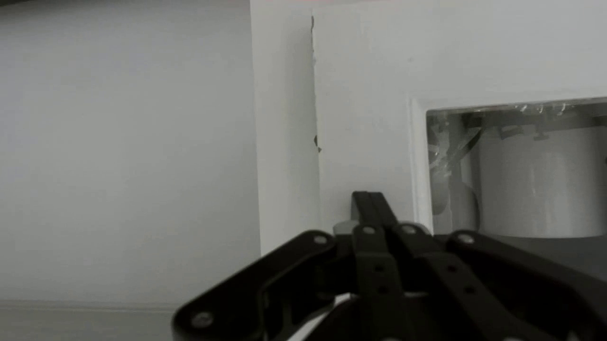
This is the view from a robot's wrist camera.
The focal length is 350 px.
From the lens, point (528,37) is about 17.0 cm away.
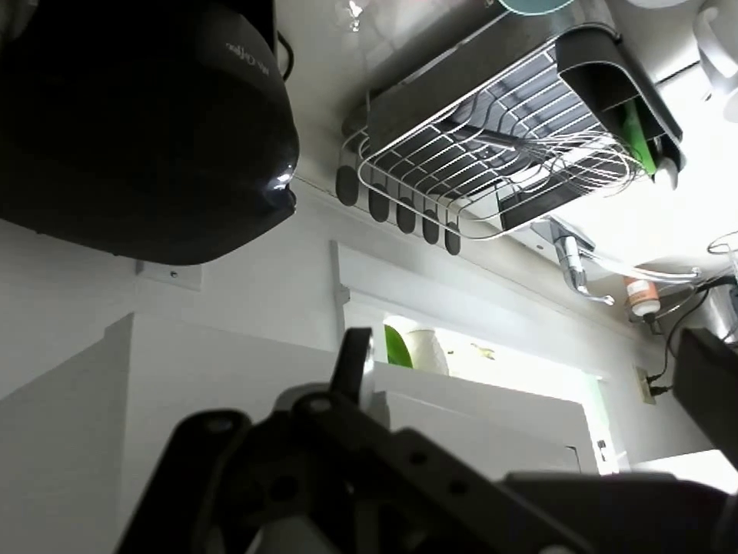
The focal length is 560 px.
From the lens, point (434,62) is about 67.3 cm away.
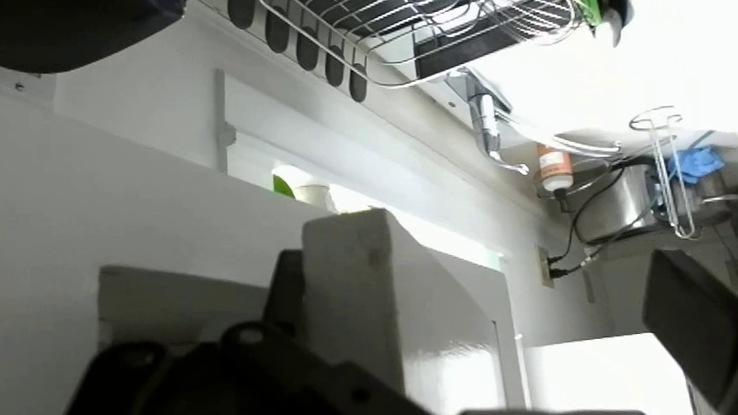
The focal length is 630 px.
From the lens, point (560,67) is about 109.8 cm away.
